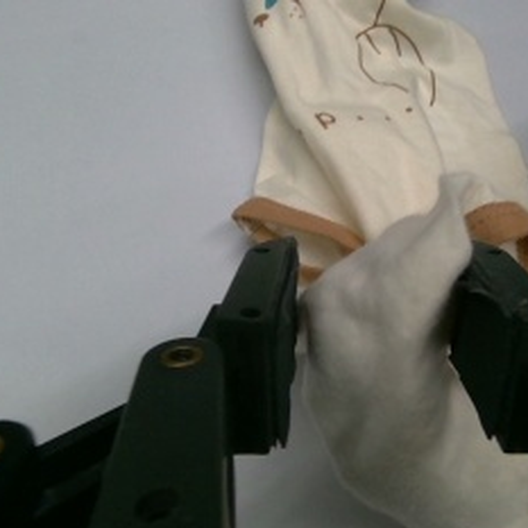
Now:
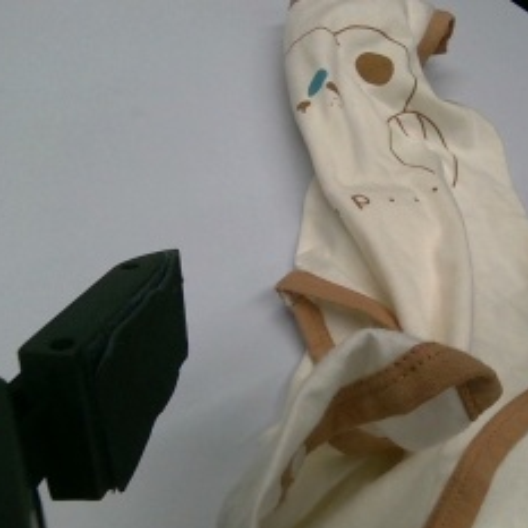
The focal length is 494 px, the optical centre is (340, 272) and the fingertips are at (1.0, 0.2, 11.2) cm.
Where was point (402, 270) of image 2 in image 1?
[371, 192]
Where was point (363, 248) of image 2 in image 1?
[328, 170]
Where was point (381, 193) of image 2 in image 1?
[349, 111]
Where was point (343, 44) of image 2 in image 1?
out of view
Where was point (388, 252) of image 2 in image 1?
[356, 174]
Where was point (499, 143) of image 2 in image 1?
[481, 56]
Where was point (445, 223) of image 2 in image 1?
[420, 143]
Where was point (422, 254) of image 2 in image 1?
[395, 175]
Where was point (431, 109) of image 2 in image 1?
[405, 21]
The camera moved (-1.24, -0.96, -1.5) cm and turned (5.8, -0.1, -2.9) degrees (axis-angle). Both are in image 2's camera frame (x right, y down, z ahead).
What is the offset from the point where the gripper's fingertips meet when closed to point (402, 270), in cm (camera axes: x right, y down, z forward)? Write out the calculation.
In image 1: (371, 192)
Lens distortion: small
Corrected for the turn = (371, 192) rotated by (-5.8, 0.1, 2.9) degrees = (374, 244)
Disparity in x = 374 - 402 = -28 px
Pixels from centre = 374 - 340 = 34 px
Depth = (focal length * move right - pixels from centre * move ahead) / disparity = (494 * (-1.24) - 34 * (-1.5)) / (-28) = (-612.56 - (-51)) / (-28) = -561.56 / (-28) = 20.1 cm
Right of the camera = (x - centre x) * depth / focal length = (402 - 340) * 20.1 / 494 = 2.5 cm
Down from the camera = (y - centre y) * depth / focal length = (270 - 272) * 20.1 / 494 = -0.1 cm
Offset = (right, down, depth) - fingertips = (2.5, -0.1, 20.1) - (1.0, 0.2, 11.2) = (1.5, -0.3, 8.9) cm
Between the fingers? no
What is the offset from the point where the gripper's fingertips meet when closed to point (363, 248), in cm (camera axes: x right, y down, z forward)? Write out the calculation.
In image 1: (328, 170)
Lens distortion: small
Corrected for the turn = (328, 170) rotated by (-5.8, 0.1, 2.9) degrees = (333, 221)
Disparity in x = 333 - 363 = -30 px
Pixels from centre = 333 - 340 = -7 px
Depth = (focal length * move right - pixels from centre * move ahead) / disparity = (494 * (-1.24) - (-7) * (-1.5)) / (-30) = (-612.56 - 10.5) / (-30) = -623.06 / (-30) = 20.8 cm
Right of the camera = (x - centre x) * depth / focal length = (363 - 340) * 20.8 / 494 = 1.0 cm
Down from the camera = (y - centre y) * depth / focal length = (248 - 272) * 20.8 / 494 = -1.0 cm
Offset = (right, down, depth) - fingertips = (1.0, -1.0, 20.8) - (1.0, 0.2, 11.2) = (0.0, -1.2, 9.6) cm
Between the fingers? no
